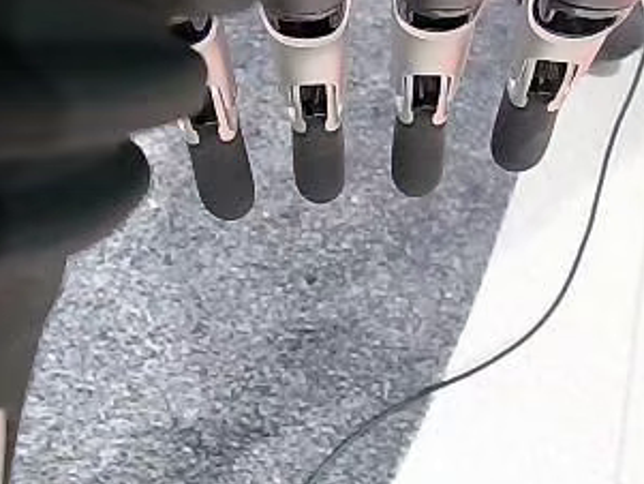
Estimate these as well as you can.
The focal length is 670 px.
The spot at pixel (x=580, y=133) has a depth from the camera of 747 mm.
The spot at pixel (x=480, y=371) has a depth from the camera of 608 mm.
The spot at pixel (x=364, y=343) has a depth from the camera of 582 mm.
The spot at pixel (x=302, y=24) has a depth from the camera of 141 mm.
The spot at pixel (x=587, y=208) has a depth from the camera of 713 mm.
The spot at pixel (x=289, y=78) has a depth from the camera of 161 mm.
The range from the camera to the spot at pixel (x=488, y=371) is 610 mm.
